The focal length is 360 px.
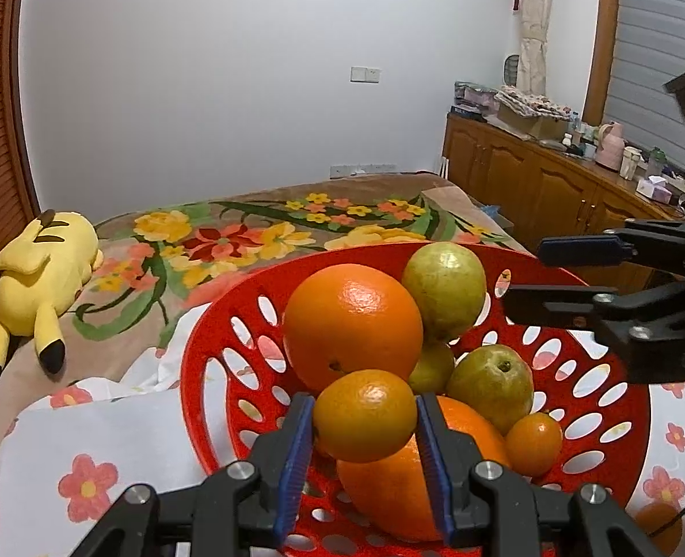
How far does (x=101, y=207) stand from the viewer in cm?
165.7

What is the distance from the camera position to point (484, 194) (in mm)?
1888

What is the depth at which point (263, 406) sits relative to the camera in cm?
18.1

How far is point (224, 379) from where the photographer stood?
0.847 feet

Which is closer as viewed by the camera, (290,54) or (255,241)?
(255,241)

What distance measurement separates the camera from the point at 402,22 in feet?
5.333

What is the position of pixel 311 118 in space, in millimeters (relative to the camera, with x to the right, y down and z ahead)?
(-184, -895, 1835)

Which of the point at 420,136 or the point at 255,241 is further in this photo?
the point at 420,136

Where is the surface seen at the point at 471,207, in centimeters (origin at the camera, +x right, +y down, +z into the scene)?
(50.1, -28.8, 131.0)

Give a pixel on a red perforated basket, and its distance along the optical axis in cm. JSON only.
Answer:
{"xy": [210, 332], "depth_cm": 16.3}

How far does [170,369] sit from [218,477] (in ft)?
1.654

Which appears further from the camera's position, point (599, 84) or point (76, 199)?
point (76, 199)

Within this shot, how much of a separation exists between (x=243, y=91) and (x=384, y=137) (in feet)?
2.912

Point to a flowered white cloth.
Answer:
[83,482]

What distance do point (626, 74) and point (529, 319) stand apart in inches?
81.27

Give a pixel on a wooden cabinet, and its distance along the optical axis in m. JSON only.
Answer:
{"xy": [544, 188], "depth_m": 1.455}

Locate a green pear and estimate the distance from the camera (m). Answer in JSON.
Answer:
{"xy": [446, 289], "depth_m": 0.206}

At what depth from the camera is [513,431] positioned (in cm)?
16.9

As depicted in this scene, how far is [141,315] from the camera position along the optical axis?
707mm

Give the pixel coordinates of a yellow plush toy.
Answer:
(46,269)

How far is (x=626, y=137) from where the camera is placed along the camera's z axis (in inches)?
51.32

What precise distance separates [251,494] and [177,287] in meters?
0.840
